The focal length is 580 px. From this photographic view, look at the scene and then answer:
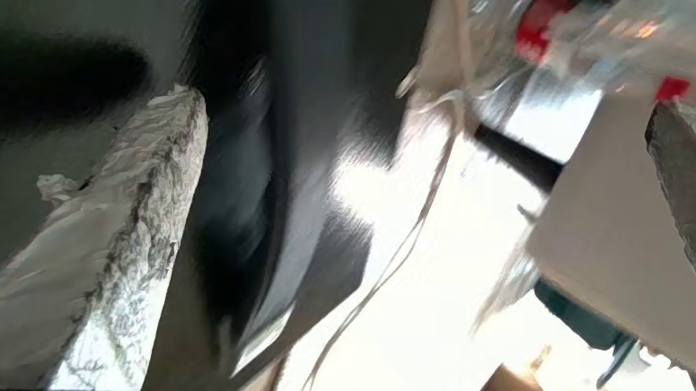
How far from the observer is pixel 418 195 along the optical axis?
62.0cm

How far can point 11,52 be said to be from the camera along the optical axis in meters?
0.230

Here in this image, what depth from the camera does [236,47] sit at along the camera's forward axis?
30.6 centimetres

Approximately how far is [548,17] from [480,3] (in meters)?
0.073

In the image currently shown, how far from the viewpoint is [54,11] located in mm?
232

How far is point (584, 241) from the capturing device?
57.3 centimetres

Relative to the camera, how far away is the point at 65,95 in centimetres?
25.5

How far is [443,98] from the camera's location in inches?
21.74

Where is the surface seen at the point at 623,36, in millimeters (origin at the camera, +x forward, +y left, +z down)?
(378, -188, -108)

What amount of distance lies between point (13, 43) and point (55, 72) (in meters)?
0.021

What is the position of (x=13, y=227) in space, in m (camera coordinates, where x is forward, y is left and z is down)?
(0.276, 0.152, 0.014)

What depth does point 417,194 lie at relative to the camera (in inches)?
24.26

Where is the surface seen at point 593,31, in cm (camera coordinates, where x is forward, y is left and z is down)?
(39.1, -17.2, -11.5)

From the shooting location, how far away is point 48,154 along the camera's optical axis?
26.6 centimetres
